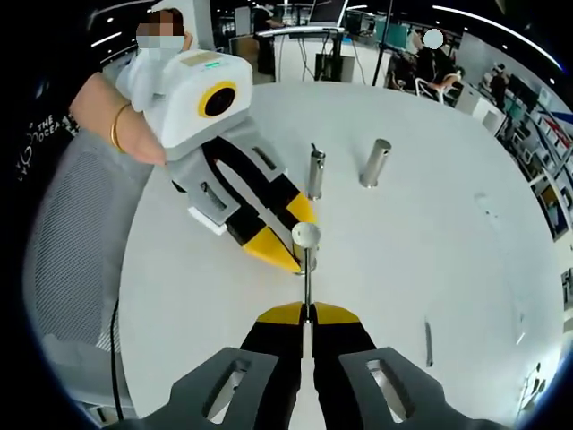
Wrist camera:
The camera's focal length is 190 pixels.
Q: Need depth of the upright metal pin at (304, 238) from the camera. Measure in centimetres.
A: 12.3 centimeters
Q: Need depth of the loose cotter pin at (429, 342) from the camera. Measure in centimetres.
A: 12.9 centimeters
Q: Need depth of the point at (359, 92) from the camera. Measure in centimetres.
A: 40.6 centimeters
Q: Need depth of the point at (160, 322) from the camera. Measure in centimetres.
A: 13.8 centimeters
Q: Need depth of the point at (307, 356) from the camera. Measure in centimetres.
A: 13.4 centimeters
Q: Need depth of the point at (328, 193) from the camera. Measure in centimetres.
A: 22.3 centimeters
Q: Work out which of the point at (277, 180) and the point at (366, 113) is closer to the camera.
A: The point at (277, 180)
